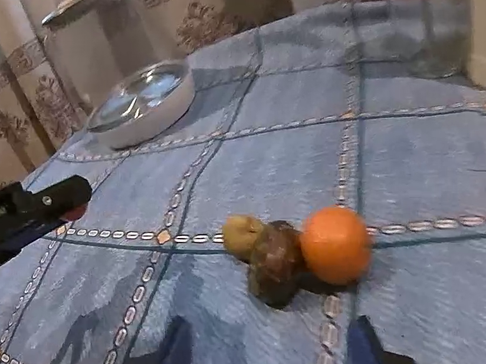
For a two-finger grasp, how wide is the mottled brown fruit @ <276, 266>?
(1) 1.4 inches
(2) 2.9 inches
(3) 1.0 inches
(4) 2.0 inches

3

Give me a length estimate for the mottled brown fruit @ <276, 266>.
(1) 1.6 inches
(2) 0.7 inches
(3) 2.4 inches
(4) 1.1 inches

1

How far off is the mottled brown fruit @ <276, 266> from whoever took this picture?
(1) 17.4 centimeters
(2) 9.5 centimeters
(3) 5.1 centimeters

1

